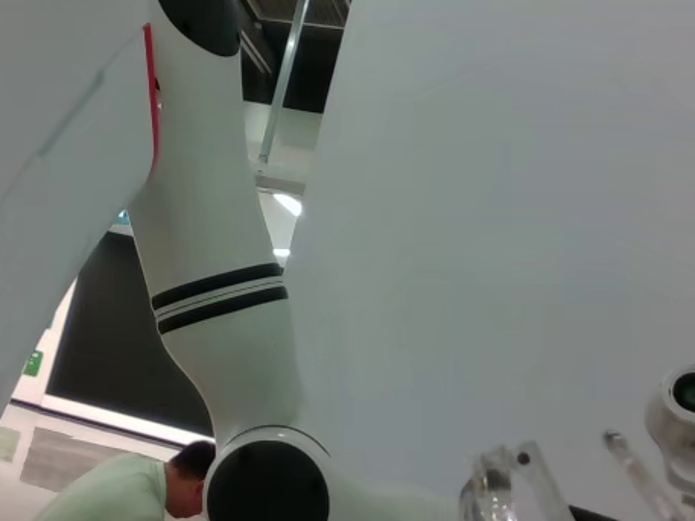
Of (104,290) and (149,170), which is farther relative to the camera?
(104,290)

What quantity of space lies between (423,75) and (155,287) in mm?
390

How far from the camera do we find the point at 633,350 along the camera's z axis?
718 millimetres

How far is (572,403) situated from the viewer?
2.355 ft

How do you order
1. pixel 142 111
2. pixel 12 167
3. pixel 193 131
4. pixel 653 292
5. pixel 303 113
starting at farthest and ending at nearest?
pixel 303 113 > pixel 653 292 > pixel 193 131 > pixel 142 111 > pixel 12 167

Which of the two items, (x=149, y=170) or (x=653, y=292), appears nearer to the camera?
(x=149, y=170)

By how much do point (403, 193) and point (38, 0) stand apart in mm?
522

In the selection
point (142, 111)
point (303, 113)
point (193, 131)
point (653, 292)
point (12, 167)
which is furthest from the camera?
point (303, 113)

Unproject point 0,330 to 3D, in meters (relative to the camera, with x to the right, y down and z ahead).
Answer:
(-0.114, 0.023, 0.302)

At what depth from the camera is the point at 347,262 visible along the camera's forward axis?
770 millimetres

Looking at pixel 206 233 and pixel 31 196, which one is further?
pixel 206 233

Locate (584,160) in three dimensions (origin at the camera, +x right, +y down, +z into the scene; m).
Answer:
(0.191, -0.081, 0.754)

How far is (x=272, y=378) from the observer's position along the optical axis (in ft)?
1.592

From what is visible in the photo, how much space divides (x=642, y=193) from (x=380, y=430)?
11.05 inches

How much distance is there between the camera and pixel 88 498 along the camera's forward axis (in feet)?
7.068

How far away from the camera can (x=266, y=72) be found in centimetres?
400.5

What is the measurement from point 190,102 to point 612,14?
450mm

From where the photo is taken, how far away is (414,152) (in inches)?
30.69

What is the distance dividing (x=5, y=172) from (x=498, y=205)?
0.530 metres

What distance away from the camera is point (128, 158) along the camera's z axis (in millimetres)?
368

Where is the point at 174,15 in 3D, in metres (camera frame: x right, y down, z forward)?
(-0.082, -0.116, 0.440)

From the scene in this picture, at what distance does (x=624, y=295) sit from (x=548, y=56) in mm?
209

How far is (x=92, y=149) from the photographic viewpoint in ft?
1.095
